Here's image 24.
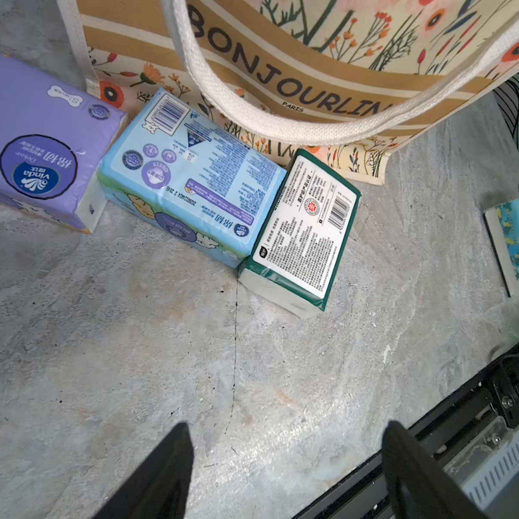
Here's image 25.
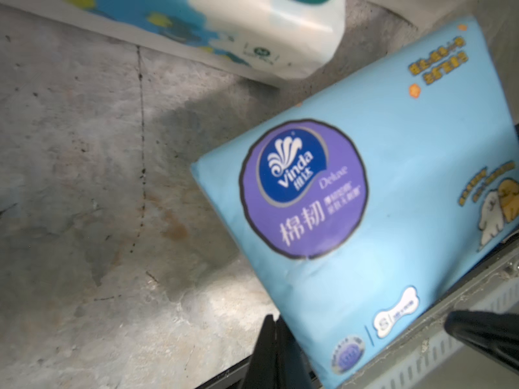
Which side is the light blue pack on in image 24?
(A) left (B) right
(A)
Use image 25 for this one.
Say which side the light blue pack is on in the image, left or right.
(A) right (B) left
(A)
